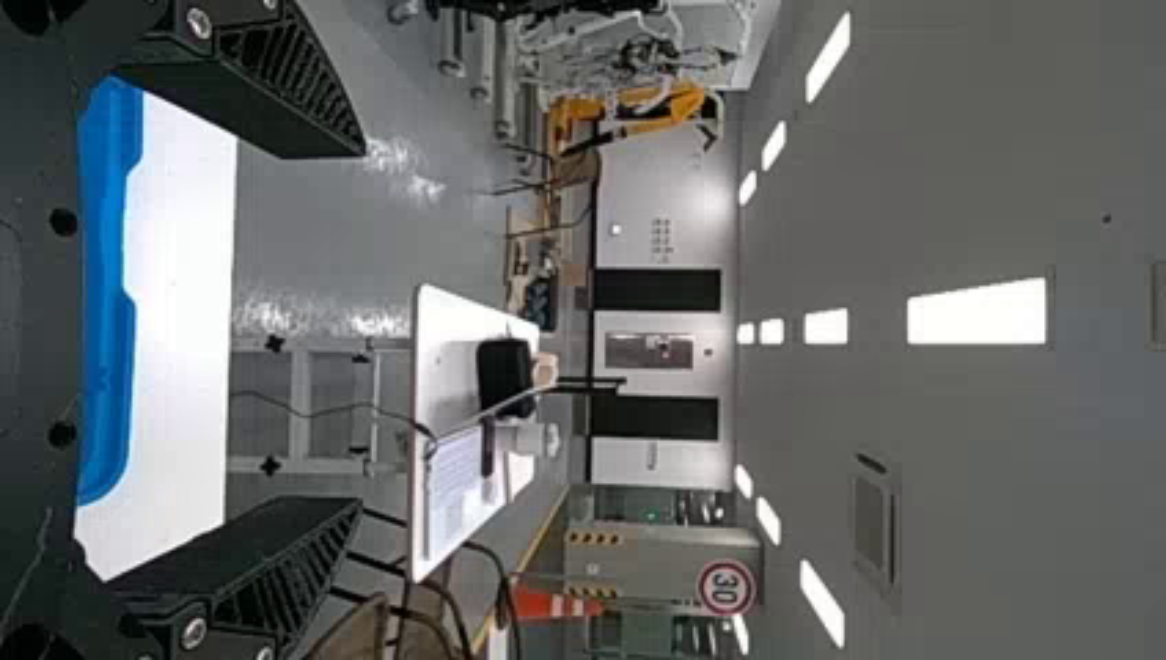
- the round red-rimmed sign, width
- roughly 1.4 ft
